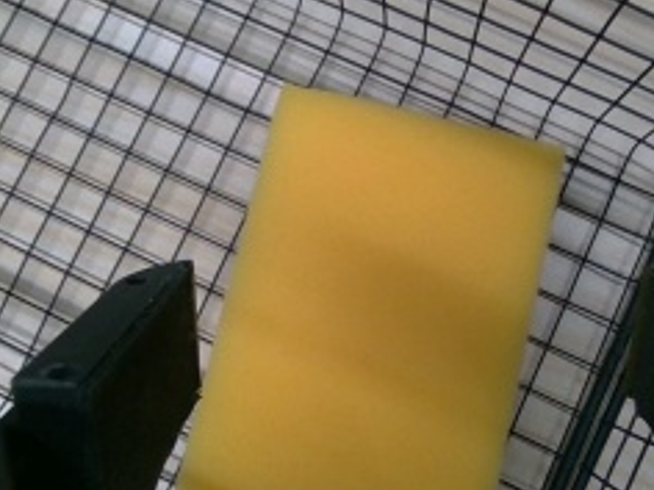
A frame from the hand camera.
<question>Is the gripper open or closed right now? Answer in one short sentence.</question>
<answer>The gripper is open.</answer>
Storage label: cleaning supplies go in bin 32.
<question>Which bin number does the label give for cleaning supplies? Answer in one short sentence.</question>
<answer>The label says cleaning supplies go in bin 32.</answer>
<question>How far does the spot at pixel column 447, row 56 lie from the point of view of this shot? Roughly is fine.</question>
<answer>about 173 mm</answer>
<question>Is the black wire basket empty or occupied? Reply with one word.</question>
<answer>Occupied</answer>
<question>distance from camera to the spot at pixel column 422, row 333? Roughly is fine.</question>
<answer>about 131 mm</answer>
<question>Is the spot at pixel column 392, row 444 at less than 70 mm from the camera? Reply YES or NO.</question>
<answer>NO</answer>
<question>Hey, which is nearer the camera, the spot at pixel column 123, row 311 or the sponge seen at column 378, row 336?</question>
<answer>the spot at pixel column 123, row 311</answer>
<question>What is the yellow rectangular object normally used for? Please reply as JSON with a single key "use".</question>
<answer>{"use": "wiping and cleaning surfaces"}</answer>
